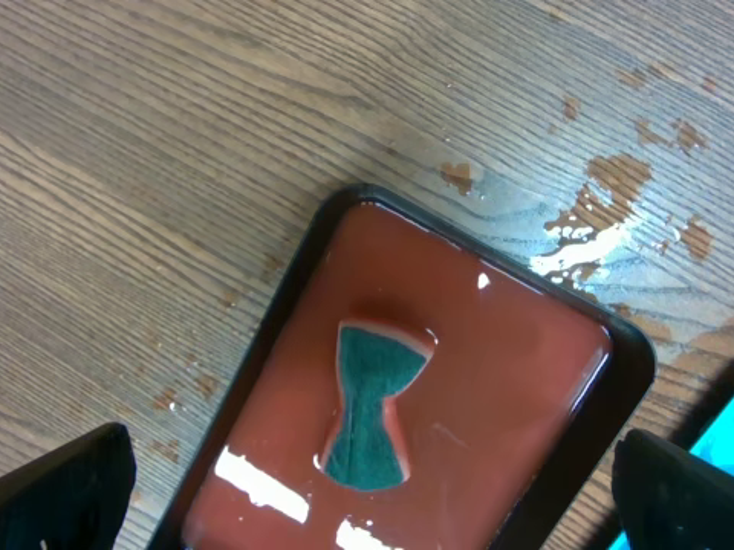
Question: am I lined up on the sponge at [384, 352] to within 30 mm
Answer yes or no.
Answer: No.

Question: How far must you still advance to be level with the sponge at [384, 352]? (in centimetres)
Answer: 14.8 cm in the pointing direction.

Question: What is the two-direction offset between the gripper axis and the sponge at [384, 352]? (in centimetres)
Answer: It's 0.5 cm to the right and 8.0 cm down in the gripper's frame.

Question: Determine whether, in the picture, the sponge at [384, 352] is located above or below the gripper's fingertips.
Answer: In the picture, the sponge at [384, 352] is above the gripper's fingertips.

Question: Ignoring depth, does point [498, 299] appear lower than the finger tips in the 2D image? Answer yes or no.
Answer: No.

